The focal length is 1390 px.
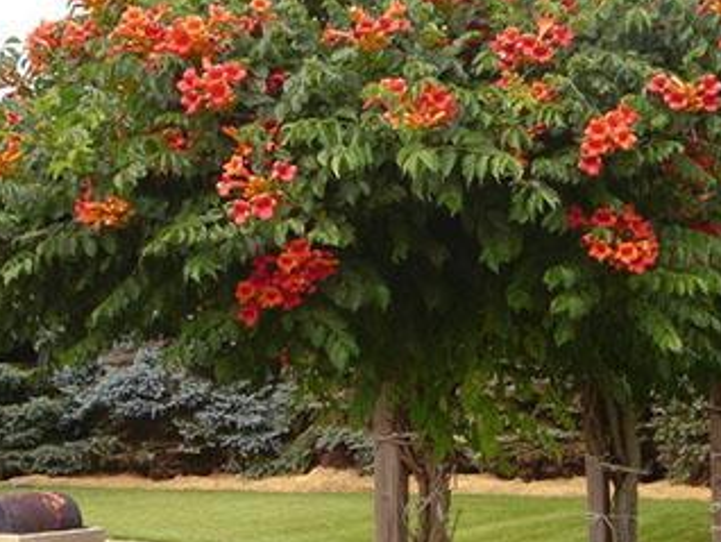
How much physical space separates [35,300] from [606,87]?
2.15 m

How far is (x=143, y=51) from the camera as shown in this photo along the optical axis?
4.45m

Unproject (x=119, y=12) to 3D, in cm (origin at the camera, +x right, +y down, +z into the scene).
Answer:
(-85, -91, 505)

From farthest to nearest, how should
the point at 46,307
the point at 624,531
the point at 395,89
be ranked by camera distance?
the point at 624,531 > the point at 46,307 > the point at 395,89

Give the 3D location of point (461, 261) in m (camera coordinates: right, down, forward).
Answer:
(0.35, -0.03, 4.75)

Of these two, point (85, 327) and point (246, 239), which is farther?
point (85, 327)

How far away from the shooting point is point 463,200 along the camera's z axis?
438 cm

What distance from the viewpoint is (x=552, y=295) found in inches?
180

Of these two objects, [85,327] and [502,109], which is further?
[85,327]

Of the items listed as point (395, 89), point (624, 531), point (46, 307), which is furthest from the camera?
point (624, 531)

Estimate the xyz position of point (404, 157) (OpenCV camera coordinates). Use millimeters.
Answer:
(127, -323, 3985)

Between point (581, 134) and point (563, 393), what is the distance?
3176 millimetres

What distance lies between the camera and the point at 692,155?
14.9 ft

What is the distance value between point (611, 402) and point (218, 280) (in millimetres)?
3625

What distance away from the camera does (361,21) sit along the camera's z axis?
14.4ft

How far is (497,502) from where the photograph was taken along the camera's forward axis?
1846cm

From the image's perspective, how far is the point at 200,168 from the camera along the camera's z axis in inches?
176

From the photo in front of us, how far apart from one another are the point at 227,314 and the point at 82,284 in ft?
1.66

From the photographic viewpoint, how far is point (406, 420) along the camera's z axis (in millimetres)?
5181

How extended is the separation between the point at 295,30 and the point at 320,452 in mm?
19073

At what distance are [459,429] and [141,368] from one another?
1926 centimetres

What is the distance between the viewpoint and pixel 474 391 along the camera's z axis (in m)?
4.97

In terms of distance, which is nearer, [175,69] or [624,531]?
[175,69]
